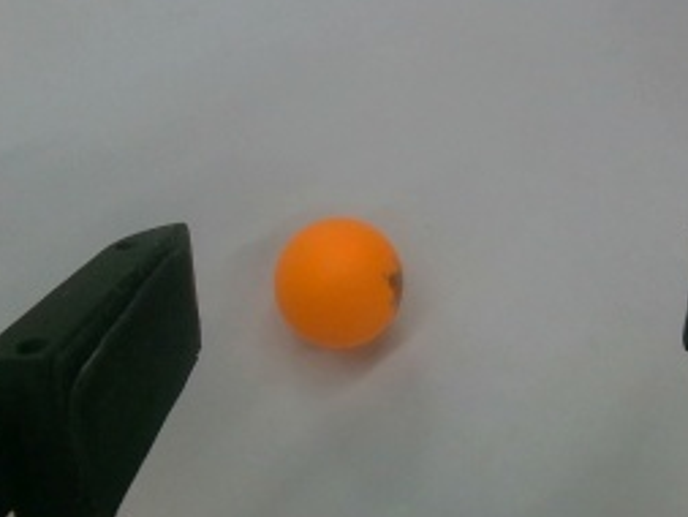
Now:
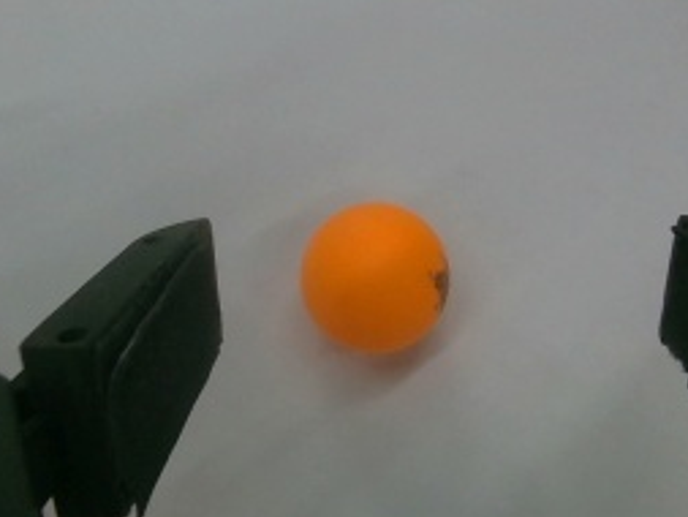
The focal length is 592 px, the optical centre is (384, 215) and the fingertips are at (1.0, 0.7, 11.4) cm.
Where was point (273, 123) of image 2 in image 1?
[243, 153]
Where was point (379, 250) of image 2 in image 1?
[342, 259]
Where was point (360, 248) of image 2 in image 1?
[325, 259]
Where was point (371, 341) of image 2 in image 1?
[337, 338]
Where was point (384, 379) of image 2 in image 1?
[352, 373]
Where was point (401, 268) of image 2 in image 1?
[361, 273]
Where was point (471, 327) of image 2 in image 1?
[430, 323]
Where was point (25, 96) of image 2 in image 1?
[17, 139]
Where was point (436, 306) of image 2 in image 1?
[391, 303]
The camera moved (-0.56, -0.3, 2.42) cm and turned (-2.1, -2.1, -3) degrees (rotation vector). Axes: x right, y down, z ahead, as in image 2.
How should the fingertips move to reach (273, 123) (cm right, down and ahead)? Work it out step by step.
Match in image 1: (243, 153)
Lens distortion: small
With the camera's turn undone = (243, 153) rotated by (2.1, 2.1, 3) degrees = (269, 125)
Parallax in x = 269 - 273 = -4 px, too small to triangulate
Estimated depth: about 20.7 cm
Right of the camera = (x - centre x) * depth / focal length = (273 - 384) * 20.7 / 592 = -3.9 cm
Down from the camera = (y - centre y) * depth / focal length = (123 - 215) * 20.7 / 592 = -3.2 cm
From the fingertips = (right, down, depth) - fingertips = (-3.9, -3.2, 20.7) - (1.0, 0.7, 11.4) = (-4.9, -3.9, 9.3) cm
If I closed now, would that point be between the fingertips? no
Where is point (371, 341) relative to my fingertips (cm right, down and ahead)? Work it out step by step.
Match in image 1: (337, 338)
Lens distortion: small
With the camera's turn undone = (337, 338) rotated by (2.1, 2.1, 3) degrees = (353, 313)
Parallax in y = 313 - 341 = -28 px
Pixels from centre = 313 - 215 = 98 px
Depth = (focal length * move down - pixels from centre * move ahead) / parallax = (592 * (-0.3) - 98 * 2.42) / (-28) = (-177.6 - 237.16) / (-28) = -414.76 / (-28) = 14.8 cm
Right of the camera = (x - centre x) * depth / focal length = (371 - 384) * 14.8 / 592 = -0.3 cm
Down from the camera = (y - centre y) * depth / focal length = (341 - 215) * 14.8 / 592 = 3.2 cm
From the fingertips = (right, down, depth) - fingertips = (-0.3, 3.2, 14.8) - (1.0, 0.7, 11.4) = (-1.3, 2.5, 3.4) cm
If I closed now, would that point be between the fingertips? no
